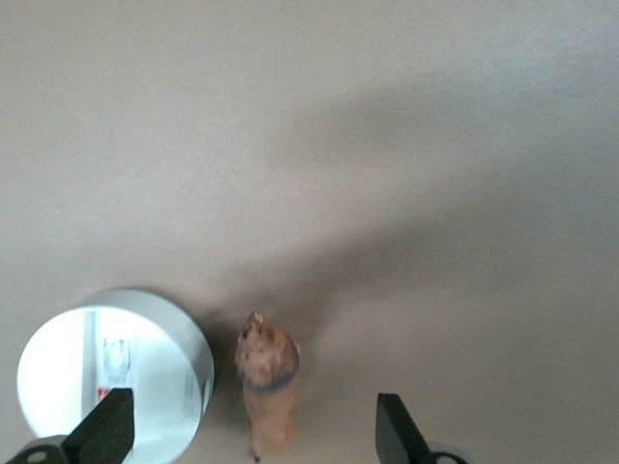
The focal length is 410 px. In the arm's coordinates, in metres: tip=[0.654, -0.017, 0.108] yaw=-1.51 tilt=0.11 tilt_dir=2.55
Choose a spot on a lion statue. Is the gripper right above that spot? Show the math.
Lion statue: pixel (270, 388)
Going straight down, the gripper lands at: (264, 375)
Error right in the image ≈ 0.001 m
Error up in the image ≈ -0.009 m
Image right, in the arm's axes = (cos(yaw), sin(yaw)) = (cos(-1.51), sin(-1.51)) = (0.061, -0.998)
Image up, in the arm's axes = (-sin(yaw), cos(yaw)) = (0.998, 0.061)
Move = error right × image right + error up × image up = 0.001 × (0.061, -0.998) + (-0.009) × (0.998, 0.061) = (-0.009, -0.002) m
Target = tip + move = (0.654, -0.017) + (-0.009, -0.002) = (0.645, -0.019) m
Distance to move = √((-0.009)² + (-0.002)²) = 0.009 m
Lined up (within 0.02 m)? 0.009 < 0.02, so yes
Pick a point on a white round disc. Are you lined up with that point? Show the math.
White round disc: pixel (159, 383)
Going straight down, the gripper lands at: (264, 375)
Error right in the image ≈ -0.070 m
Error up in the image ≈ -0.026 m
Image right, in the arm's axes = (cos(yaw), sin(yaw)) = (cos(-1.51), sin(-1.51)) = (0.061, -0.998)
Image up, in the arm's axes = (-sin(yaw), cos(yaw)) = (0.998, 0.061)
Move = error right × image right + error up × image up = -0.070 × (0.061, -0.998) + (-0.026) × (0.998, 0.061) = (-0.030, 0.068) m
Target = tip + move = (0.654, -0.017) + (-0.030, 0.068) = (0.624, 0.051) m
Distance to move = √((-0.030)² + 0.068²) = 0.074 m
Lined up (within 0.02 m)? 0.074 ≥ 0.02, so no
